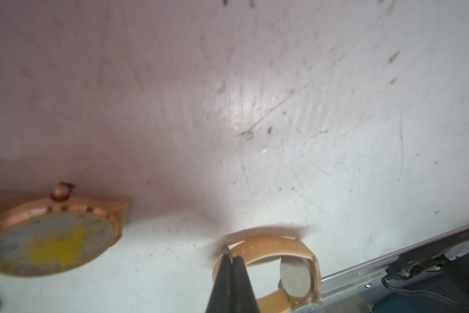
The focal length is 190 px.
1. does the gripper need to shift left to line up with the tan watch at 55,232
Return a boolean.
true
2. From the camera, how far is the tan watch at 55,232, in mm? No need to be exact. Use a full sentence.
The tan watch at 55,232 appears at a camera distance of 55 millimetres.
